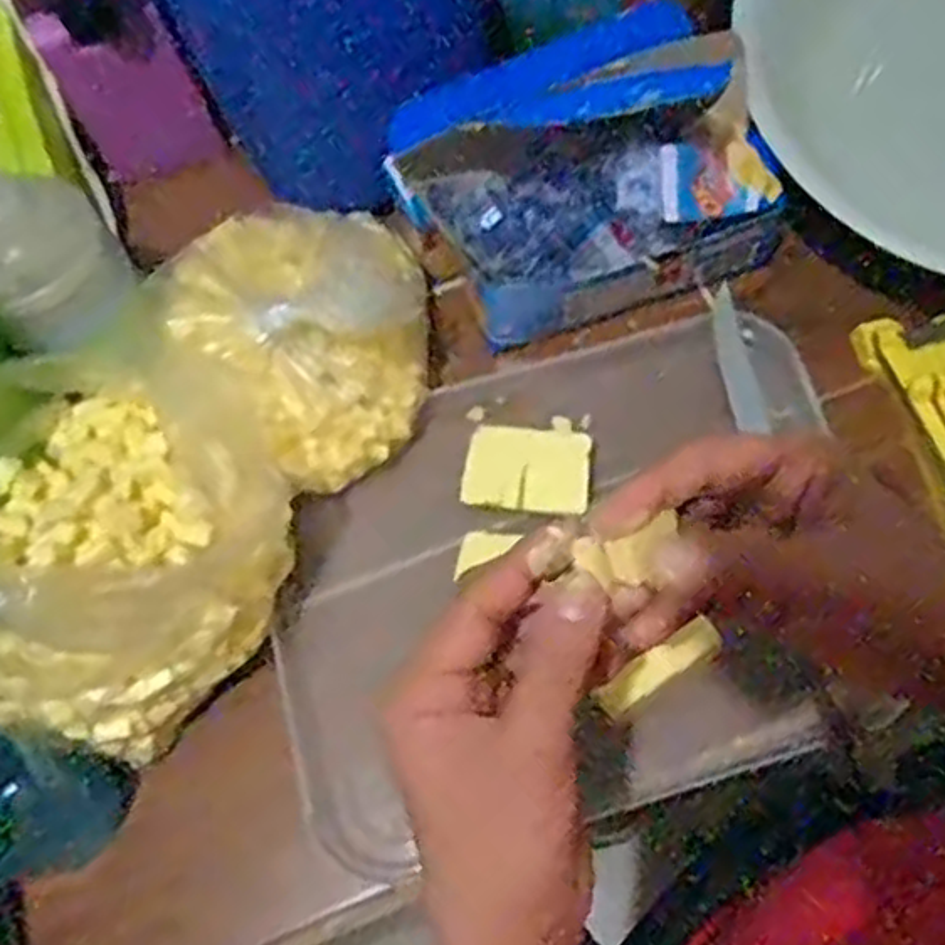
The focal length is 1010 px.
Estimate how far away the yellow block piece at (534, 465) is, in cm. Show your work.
Edges: (462, 472), (590, 471)
Real size ~ 6.9 cm
Size in pixels = sqrt((590 - 462)**2 + (472 - 471)**2) = 128 px
Depth = focal length * real size / size in pixels = 1010 * 6.9 / 128 = 54.4 cm
